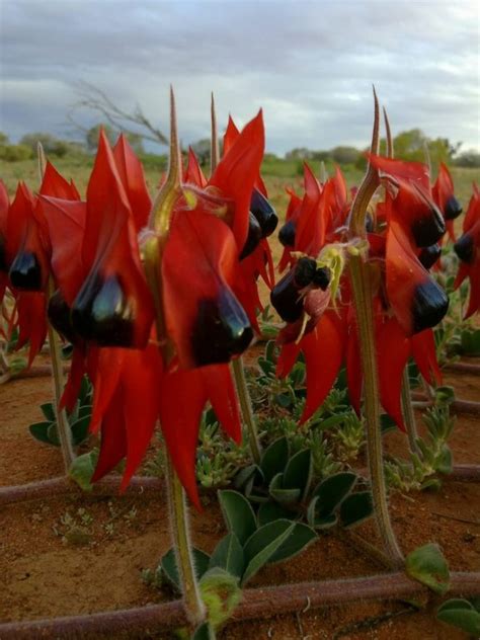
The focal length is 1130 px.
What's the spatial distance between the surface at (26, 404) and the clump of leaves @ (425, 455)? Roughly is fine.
Roughly 286 mm in a straight line.
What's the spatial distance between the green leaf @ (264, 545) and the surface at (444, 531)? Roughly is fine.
Roughly 114 mm in a straight line.
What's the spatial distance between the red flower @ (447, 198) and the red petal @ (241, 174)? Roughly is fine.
Roughly 288 mm in a straight line.
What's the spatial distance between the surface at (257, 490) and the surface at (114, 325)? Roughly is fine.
Roughly 218 mm in a straight line.
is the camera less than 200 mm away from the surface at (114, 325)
nope
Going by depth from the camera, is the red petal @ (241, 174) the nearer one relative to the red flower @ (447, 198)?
yep
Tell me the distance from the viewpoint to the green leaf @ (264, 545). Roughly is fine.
The camera is 481 mm from the green leaf @ (264, 545).
